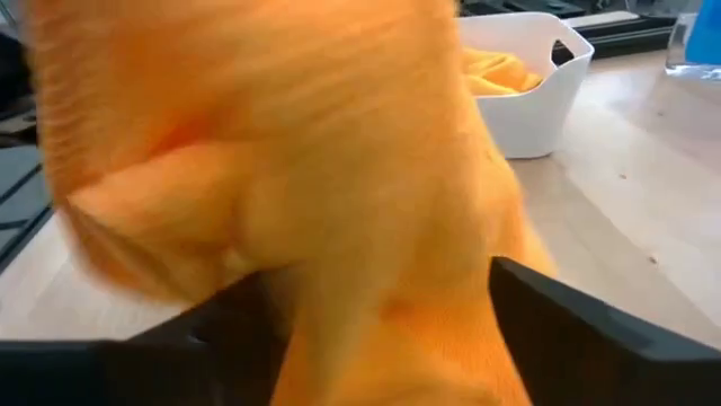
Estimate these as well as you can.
(1) If you guide a person facing the camera toward the small white plastic bin at (524, 117) by clock directions, with 12 straight ahead, is it closer to 9 o'clock or 3 o'clock?
A. 9 o'clock
B. 3 o'clock
Solution: A. 9 o'clock
(2) To drag the small white plastic bin at (524, 117) away from the centre of the photo, which way should it be pulled, right or left?
A. left
B. right
Solution: B. right
